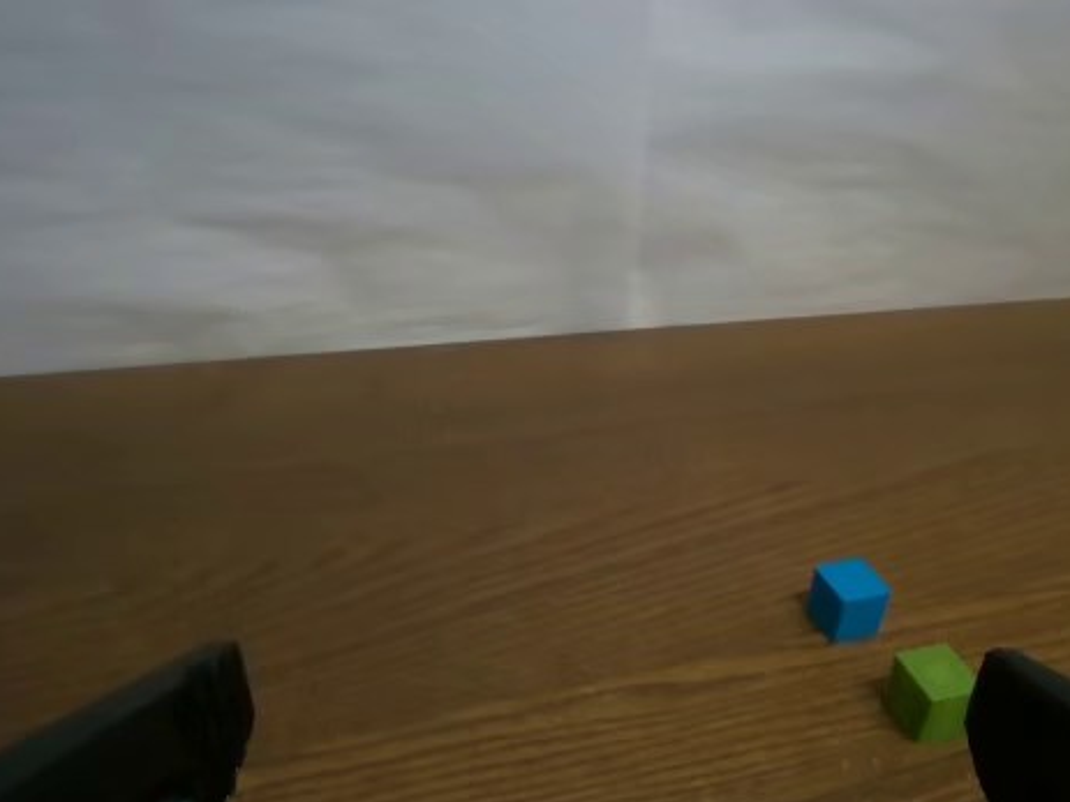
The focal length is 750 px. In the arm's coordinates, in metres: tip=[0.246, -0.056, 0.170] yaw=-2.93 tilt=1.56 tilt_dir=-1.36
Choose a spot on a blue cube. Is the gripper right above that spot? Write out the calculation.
Blue cube: at (849, 599)
Where the gripper would land: below the image
Error right in the image ≈ 0.110 m
Error up in the image ≈ 0.206 m
Image right, in the arm's axes = (cos(yaw), sin(yaw)) = (cos(-2.93), sin(-2.93)) = (-0.978, -0.210)
Image up, in the arm's axes = (-sin(yaw), cos(yaw)) = (0.210, -0.978)
Move = error right × image right + error up × image up = 0.110 × (-0.978, -0.210) + 0.206 × (0.210, -0.978) = (-0.064, -0.225) m
Target = tip + move = (0.246, -0.056) + (-0.064, -0.225) = (0.182, -0.281) m
Distance to move = √((-0.064)² + (-0.225)²) = 0.234 m
Lined up (within 0.02 m)? 0.234 ≥ 0.02, so no
